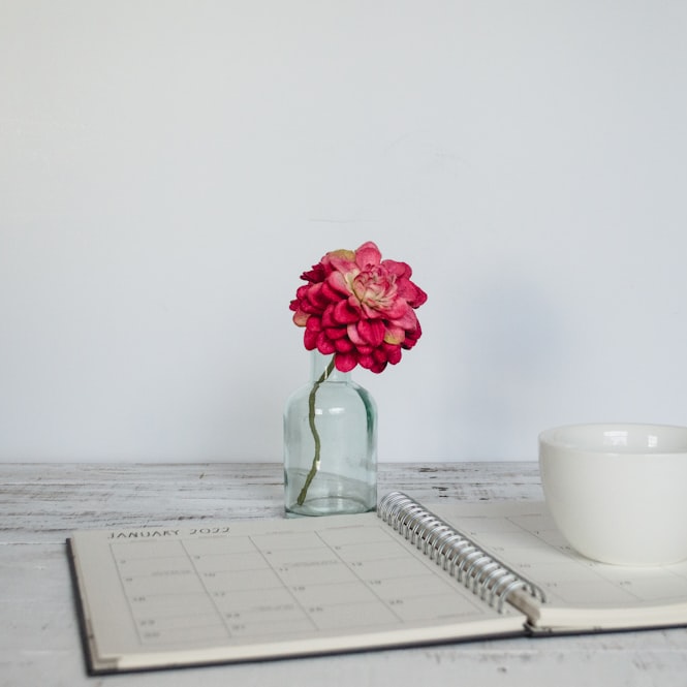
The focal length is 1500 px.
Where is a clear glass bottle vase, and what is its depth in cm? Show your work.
Location: (330, 444)
Endpoints: (330, 355), (330, 514)
Span in the image = 514 - 355 = 159 px
Actual span ~ 9.1 cm
Depth = focal length * actual span / span in the image = 1500 * 9.1 / 159 = 85.8 cm
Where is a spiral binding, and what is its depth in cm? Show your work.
Location: (454, 552)
Endpoints: (381, 500), (544, 599)
Span in the image = sqrt((544 - 381)**2 + (599 - 500)**2) = 191 px
Actual span ~ 9.1 cm
Depth = focal length * actual span / span in the image = 1500 * 9.1 / 191 = 71.5 cm
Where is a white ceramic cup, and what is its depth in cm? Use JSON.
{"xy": [645, 490], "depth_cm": 69.5}
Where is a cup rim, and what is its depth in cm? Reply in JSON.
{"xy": [634, 427], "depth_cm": 77.8}
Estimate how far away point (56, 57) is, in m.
1.01
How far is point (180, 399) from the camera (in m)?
1.05
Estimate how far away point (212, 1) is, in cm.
101.9
